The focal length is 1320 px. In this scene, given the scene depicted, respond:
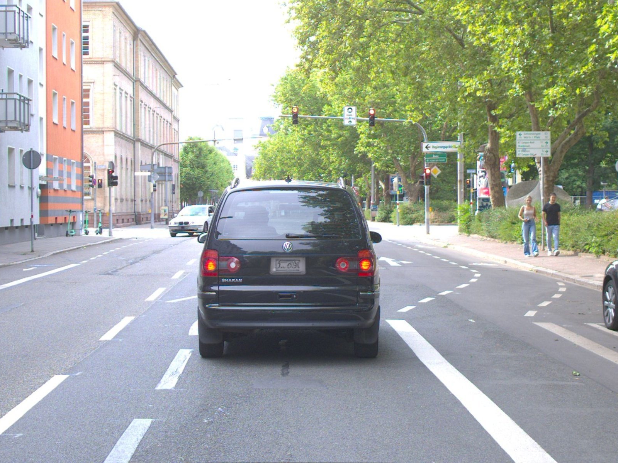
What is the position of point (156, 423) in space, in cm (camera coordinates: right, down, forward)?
(-105, 132, 912)

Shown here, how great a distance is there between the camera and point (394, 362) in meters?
12.7

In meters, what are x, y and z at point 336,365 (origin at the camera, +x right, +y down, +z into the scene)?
(0.25, 1.24, 12.35)

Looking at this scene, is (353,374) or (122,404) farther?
(353,374)

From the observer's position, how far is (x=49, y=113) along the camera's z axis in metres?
51.1

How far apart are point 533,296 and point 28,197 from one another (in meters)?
28.4

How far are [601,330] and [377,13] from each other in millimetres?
33308

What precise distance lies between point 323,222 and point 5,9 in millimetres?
33965

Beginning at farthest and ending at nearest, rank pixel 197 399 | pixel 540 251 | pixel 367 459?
pixel 540 251, pixel 197 399, pixel 367 459

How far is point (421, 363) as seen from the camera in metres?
12.7

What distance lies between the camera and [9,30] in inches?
1627

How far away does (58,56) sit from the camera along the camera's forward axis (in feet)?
176

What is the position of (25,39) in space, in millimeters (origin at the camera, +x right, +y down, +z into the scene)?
(-9002, -6057, 41890)

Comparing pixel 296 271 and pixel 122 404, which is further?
pixel 296 271

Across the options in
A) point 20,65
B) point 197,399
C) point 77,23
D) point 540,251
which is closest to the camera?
point 197,399

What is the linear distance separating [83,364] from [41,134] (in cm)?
3820

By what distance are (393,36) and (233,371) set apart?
48.0m

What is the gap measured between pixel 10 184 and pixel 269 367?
33.0 metres

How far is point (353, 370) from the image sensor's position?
12.1m

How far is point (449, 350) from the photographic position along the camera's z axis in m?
13.8

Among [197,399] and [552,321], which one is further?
[552,321]

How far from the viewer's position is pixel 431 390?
35.9ft

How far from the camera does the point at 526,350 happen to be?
1390cm
